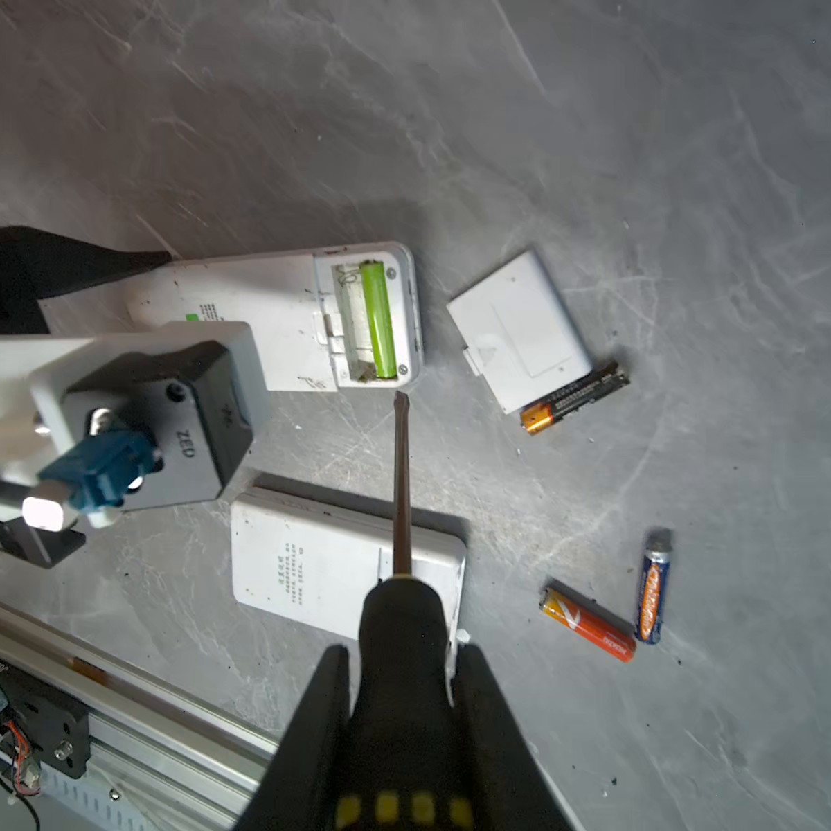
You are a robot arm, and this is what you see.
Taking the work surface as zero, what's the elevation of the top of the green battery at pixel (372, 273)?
It reaches 2.3 cm.

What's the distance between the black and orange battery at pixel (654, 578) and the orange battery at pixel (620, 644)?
~3.5 cm

